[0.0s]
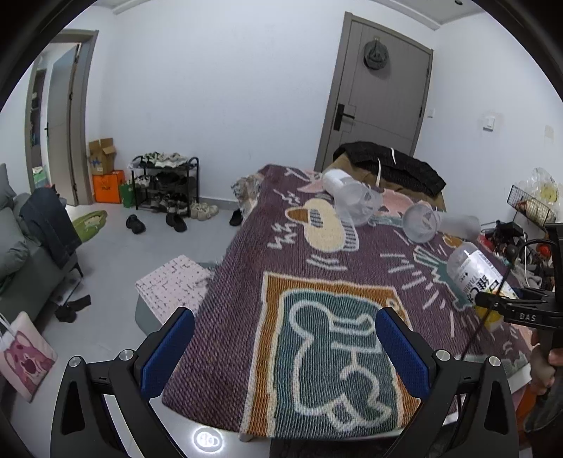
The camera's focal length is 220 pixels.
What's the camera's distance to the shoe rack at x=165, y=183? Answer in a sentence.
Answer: The camera is separated from the shoe rack at x=165, y=183 by 5.3 ft.
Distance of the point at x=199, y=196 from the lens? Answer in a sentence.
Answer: From the lens, the point at x=199, y=196 is about 6.2 ft away.
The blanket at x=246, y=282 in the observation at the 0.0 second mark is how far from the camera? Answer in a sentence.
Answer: Relative to the camera, the blanket at x=246, y=282 in the observation at the 0.0 second mark sits at a depth of 0.8 ft.
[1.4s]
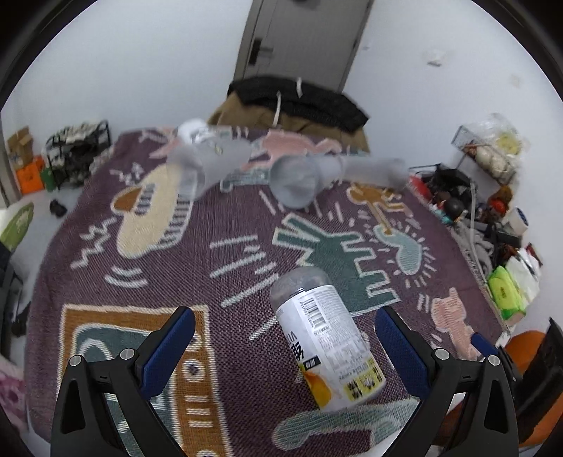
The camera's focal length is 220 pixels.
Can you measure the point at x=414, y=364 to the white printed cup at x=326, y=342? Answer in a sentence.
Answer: As the crow flies, the point at x=414, y=364 to the white printed cup at x=326, y=342 is 0.3 ft.
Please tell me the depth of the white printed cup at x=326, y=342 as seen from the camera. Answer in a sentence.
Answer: The camera sees the white printed cup at x=326, y=342 at a depth of 0.5 ft.
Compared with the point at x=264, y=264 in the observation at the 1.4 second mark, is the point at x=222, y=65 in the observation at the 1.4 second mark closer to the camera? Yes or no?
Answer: No
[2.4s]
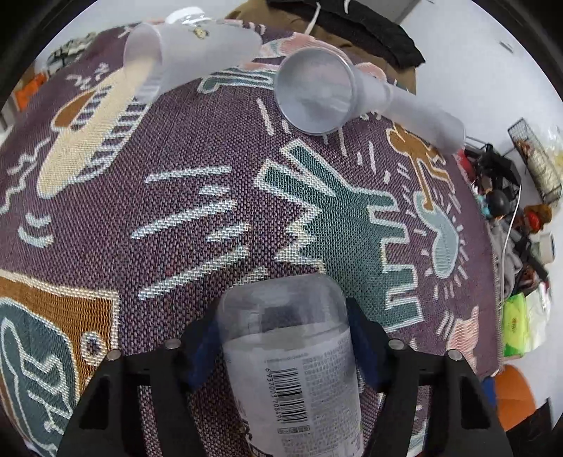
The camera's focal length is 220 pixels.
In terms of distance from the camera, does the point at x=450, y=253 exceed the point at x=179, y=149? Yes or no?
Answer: Yes
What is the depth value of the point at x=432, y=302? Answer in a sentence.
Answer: In camera coordinates, the point at x=432, y=302 has a depth of 0.6 ft.
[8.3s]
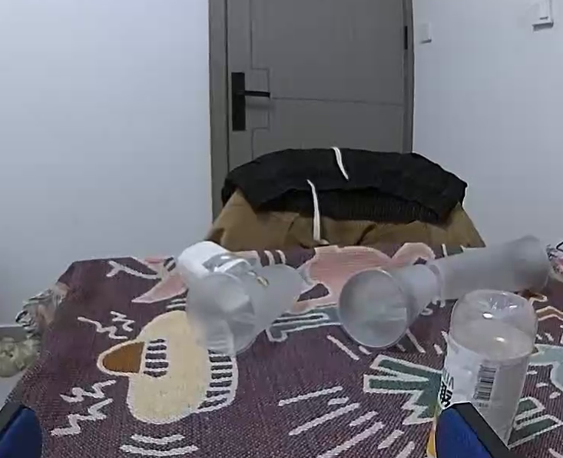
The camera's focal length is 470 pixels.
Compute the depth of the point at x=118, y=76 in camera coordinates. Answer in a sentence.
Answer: The distance between the camera and the point at x=118, y=76 comes out to 5.5 ft.
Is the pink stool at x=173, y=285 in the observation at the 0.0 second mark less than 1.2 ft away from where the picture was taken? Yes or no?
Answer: No
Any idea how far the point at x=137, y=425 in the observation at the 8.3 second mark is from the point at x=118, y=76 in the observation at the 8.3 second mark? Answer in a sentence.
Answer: The vector from the point at x=137, y=425 in the observation at the 8.3 second mark to the point at x=118, y=76 in the observation at the 8.3 second mark has a length of 5.3 ft.
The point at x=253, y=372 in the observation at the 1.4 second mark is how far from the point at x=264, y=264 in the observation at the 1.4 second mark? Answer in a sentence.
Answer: The actual distance between the point at x=264, y=264 in the observation at the 1.4 second mark and the point at x=253, y=372 in the observation at the 1.4 second mark is close to 0.4 ft.
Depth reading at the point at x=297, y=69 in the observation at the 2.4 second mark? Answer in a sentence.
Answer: The camera sees the point at x=297, y=69 in the observation at the 2.4 second mark at a depth of 0.5 ft.
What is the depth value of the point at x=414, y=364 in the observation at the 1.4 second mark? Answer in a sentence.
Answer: The point at x=414, y=364 in the observation at the 1.4 second mark is at a depth of 0.2 ft.
